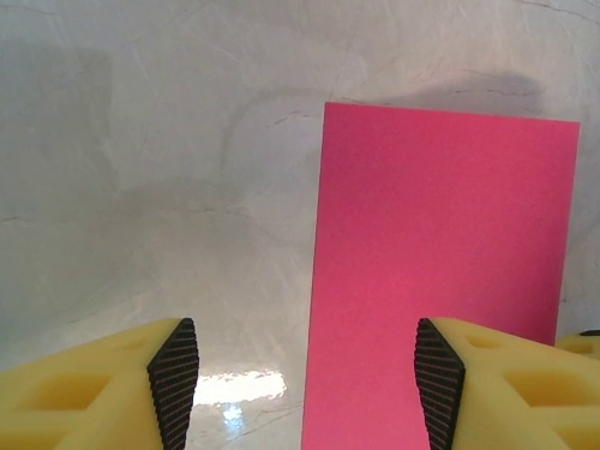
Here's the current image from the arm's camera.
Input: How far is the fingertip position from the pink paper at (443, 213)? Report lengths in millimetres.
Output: 73 mm
